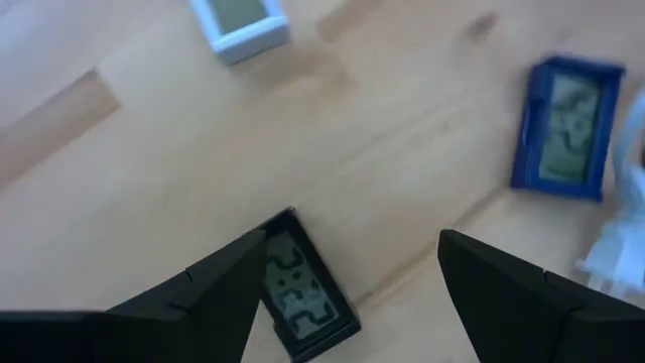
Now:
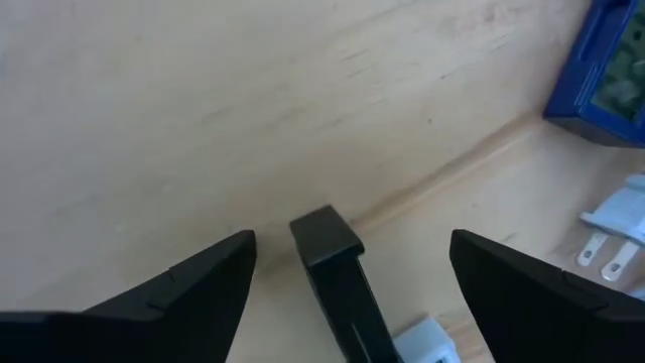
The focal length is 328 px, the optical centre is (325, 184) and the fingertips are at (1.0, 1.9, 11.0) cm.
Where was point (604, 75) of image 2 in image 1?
[543, 154]
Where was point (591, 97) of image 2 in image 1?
[537, 172]
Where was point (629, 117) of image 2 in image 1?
[582, 179]
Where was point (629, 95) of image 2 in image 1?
[574, 164]
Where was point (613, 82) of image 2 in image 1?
[555, 157]
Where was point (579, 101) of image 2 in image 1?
[528, 176]
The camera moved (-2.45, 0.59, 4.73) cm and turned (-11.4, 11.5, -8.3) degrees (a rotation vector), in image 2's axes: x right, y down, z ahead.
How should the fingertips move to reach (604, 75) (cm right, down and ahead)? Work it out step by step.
Same point in image 1: (543, 154)
Lens distortion: small
Without the rotation = (543, 154) rotated by (11.4, -11.5, 8.3) degrees = (469, 118)
Parallax in x = 469 - 604 = -135 px
Pixels from centre = 469 - 325 = 144 px
Depth = (focal length * move right - pixels from centre * move ahead) / parallax = (328 * (-2.45) - 144 * 4.73) / (-135) = (-803.6 - 681.12) / (-135) = -1484.72 / (-135) = 11.0 cm
Right of the camera ~ 9.5 cm
Down from the camera ~ -3.7 cm
Offset = (right, down, depth) - fingertips = (9.5, -3.7, 11.0) - (1.0, 1.9, 11.0) = (8.5, -5.6, 0.0) cm
Between the fingers? no
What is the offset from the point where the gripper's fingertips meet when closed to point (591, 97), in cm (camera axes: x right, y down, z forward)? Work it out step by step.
Same point in image 1: (537, 172)
Lens distortion: small
Without the rotation = (537, 172) rotated by (11.4, -11.5, 8.3) degrees = (460, 134)
Parallax in x = 460 - 591 = -131 px
Pixels from centre = 460 - 325 = 135 px
Depth = (focal length * move right - pixels from centre * move ahead) / parallax = (328 * (-2.45) - 135 * 4.73) / (-131) = (-803.6 - 638.55) / (-131) = -1442.15 / (-131) = 11.0 cm
Right of the camera = (x - centre x) * depth / focal length = (591 - 325) * 11.0 / 328 = 8.9 cm
Down from the camera = (y - centre y) * depth / focal length = (97 - 184) * 11.0 / 328 = -2.9 cm
Offset = (right, down, depth) - fingertips = (8.9, -2.9, 11.0) - (1.0, 1.9, 11.0) = (7.9, -4.8, 0.0) cm
Between the fingers? no
